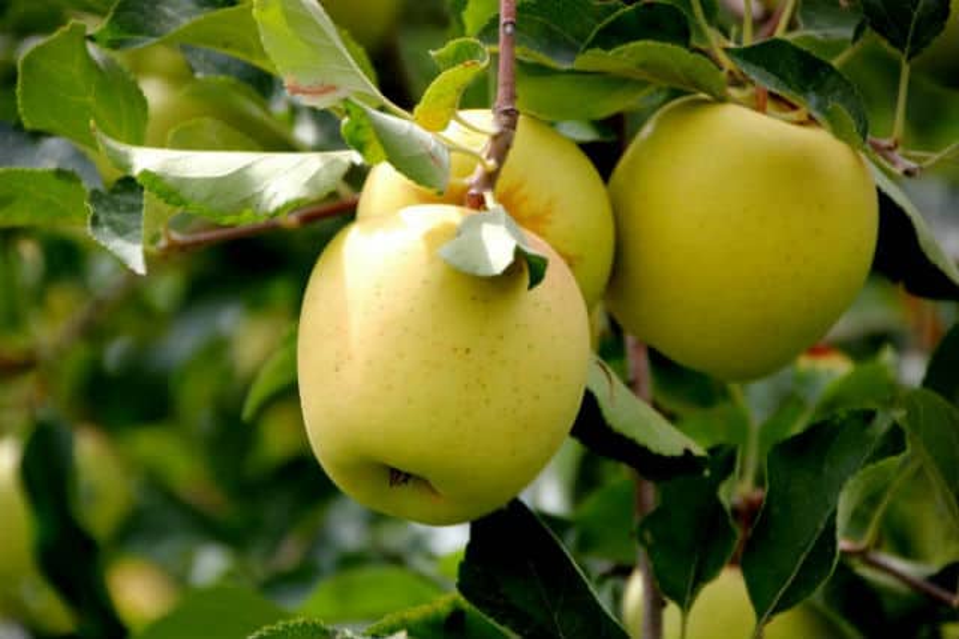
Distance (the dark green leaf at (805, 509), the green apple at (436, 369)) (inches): 7
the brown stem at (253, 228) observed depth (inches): 28
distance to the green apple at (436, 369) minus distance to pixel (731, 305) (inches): -4
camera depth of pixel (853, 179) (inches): 25
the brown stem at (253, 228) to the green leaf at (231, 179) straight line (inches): 5
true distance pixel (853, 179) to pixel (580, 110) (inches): 3
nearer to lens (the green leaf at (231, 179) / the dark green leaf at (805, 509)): green leaf
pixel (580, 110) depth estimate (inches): 26
